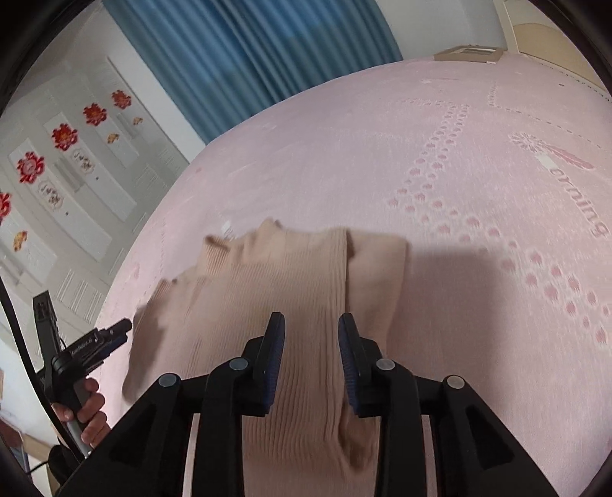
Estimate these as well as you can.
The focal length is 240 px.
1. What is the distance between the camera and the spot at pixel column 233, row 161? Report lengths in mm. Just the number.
694
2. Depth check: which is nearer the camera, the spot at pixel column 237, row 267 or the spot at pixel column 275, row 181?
spot at pixel column 237, row 267
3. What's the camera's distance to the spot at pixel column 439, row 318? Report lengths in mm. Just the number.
167
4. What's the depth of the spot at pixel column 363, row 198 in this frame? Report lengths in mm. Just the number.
297
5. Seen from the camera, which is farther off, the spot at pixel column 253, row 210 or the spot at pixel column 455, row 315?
spot at pixel column 253, row 210
